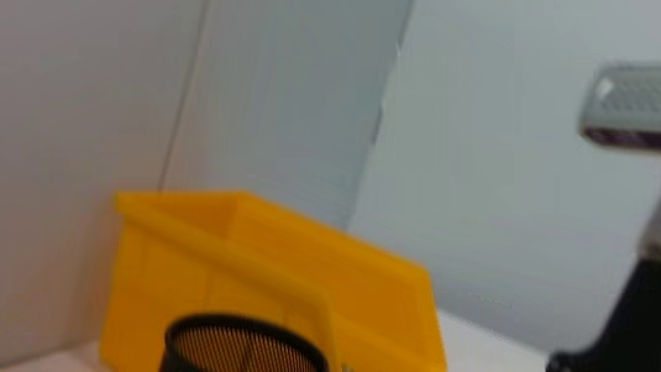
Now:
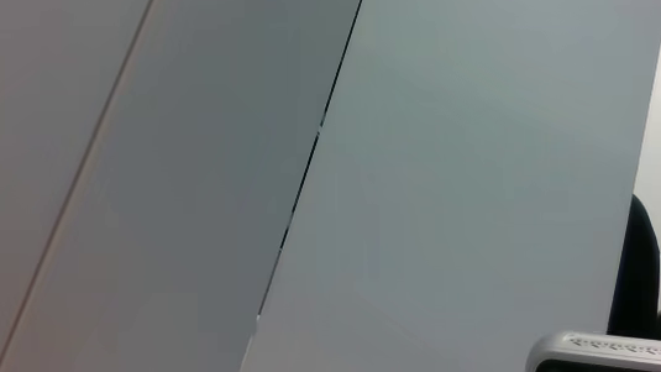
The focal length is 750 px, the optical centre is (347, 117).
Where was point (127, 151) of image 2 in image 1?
out of view
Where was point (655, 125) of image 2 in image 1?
out of view
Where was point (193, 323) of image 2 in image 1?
[346, 37]
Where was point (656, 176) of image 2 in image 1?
out of view
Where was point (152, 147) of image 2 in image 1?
out of view
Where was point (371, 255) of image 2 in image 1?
out of view
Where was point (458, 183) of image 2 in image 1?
out of view
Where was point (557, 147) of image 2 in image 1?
out of view
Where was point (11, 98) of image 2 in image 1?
out of view
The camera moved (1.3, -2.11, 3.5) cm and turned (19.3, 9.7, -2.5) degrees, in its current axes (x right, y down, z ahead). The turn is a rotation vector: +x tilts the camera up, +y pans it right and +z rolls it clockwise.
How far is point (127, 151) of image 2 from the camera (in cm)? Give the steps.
Match in image 1: out of view, so can't triangulate
Estimated depth ≈ 58.4 cm
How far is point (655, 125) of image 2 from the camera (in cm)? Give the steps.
Match in image 1: out of view, so can't triangulate
Estimated depth ≈ 300.7 cm
